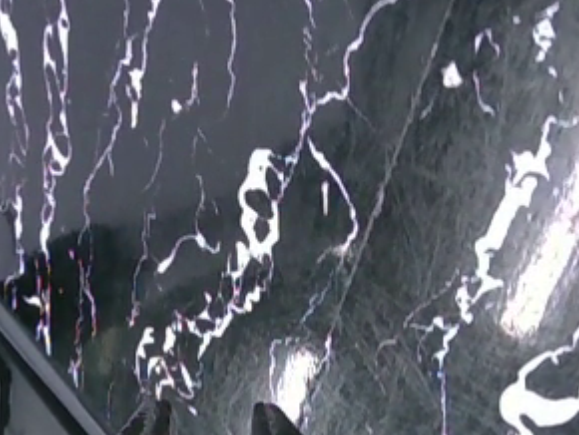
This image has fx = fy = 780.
<question>Point <562, 6> is less than 400 mm from camera, true? True or false?</question>
<answer>true</answer>
<question>What's the camera's distance to point <464, 264>? No need to be exact.</question>
<answer>247 mm</answer>
<question>Calculate the distance from point <36, 118> to point <514, 88>. No need to be exact.</question>
<answer>287 mm</answer>
<question>How far from the camera would you say point <14, 80> is? No need to be exact.</question>
<answer>441 mm</answer>
<question>Please report the distance between the lens and point <332, 338>. No need to be exact.</question>
<answer>291 mm</answer>
<question>Which is further into the scene, point <514, 88> or point <36, 118>?</question>
<answer>point <36, 118></answer>
<question>What's the straight distance from point <562, 6> over to point <14, 80>? No need to be exact.</question>
<answer>319 mm</answer>
